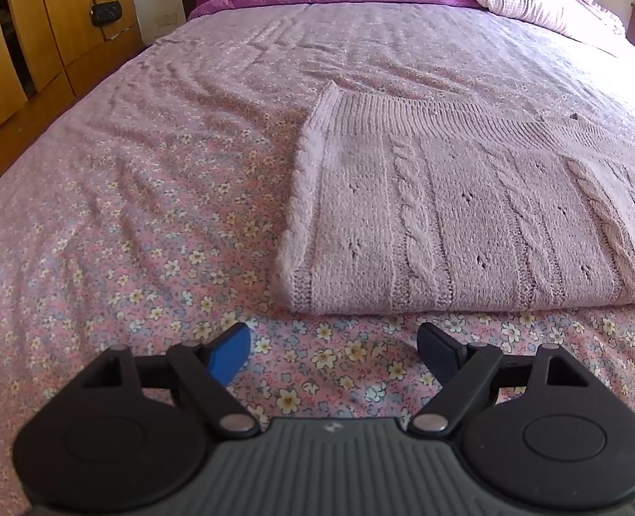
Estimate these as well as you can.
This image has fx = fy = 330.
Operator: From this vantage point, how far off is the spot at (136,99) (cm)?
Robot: 42.1 cm
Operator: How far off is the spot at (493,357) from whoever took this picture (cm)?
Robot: 8.5 cm
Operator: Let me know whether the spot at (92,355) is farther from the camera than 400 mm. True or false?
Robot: False
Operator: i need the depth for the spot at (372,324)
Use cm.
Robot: 17.0 cm
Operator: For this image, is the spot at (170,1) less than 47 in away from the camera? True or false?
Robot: False
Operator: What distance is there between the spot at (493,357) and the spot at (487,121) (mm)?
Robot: 275 mm
